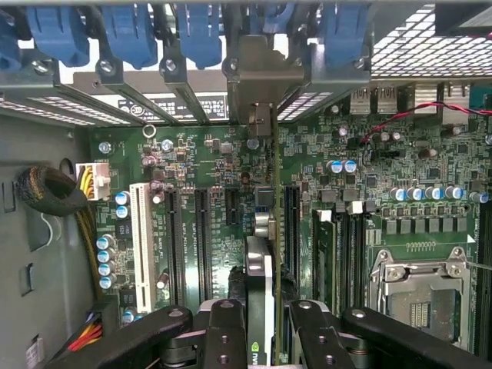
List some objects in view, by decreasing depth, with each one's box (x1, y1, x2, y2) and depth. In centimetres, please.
metal CPU socket: [369, 247, 470, 350], 22.0 cm
green motherboard: [91, 115, 490, 350], 21.0 cm
white power connector: [76, 162, 111, 201], 18.6 cm
black braided cable: [18, 165, 88, 217], 14.6 cm
blue plastic clip: [263, 3, 294, 34], 8.9 cm
blue plastic clip: [321, 3, 370, 68], 8.4 cm
blue plastic clip: [178, 3, 222, 69], 8.2 cm
blue plastic clip: [27, 6, 89, 67], 8.2 cm
blue plastic clip: [101, 3, 158, 69], 8.1 cm

